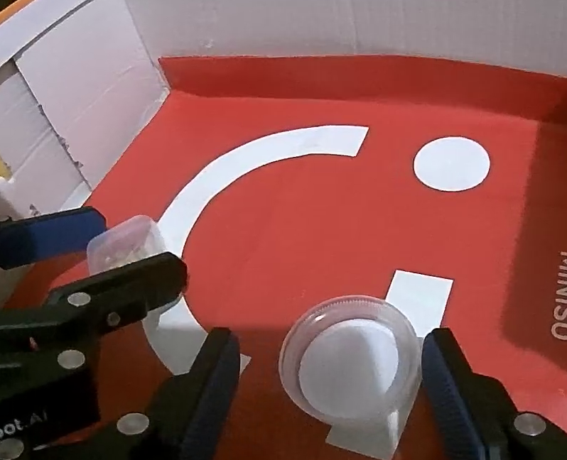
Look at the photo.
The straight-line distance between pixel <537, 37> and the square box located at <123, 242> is 0.19 meters.
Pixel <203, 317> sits 0.16 meters from the camera.
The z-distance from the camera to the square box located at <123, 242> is 0.17 meters.
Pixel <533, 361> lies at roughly 0.11 meters from the camera.
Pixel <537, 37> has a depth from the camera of 0.14 meters.
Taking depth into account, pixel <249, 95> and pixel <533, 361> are 0.20 meters apart.
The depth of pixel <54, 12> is 0.18 meters.
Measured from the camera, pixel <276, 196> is 0.19 meters away.
